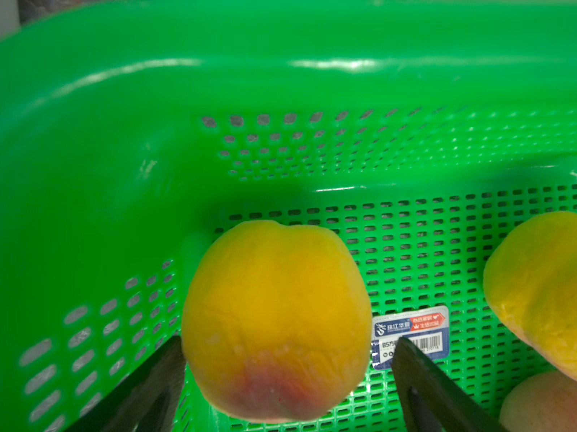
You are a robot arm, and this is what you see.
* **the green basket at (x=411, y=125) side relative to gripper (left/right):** right
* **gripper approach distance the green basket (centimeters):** 2.0
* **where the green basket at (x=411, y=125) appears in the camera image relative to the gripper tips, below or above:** above
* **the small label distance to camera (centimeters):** 16.0
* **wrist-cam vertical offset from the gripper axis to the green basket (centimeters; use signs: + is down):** -7.7
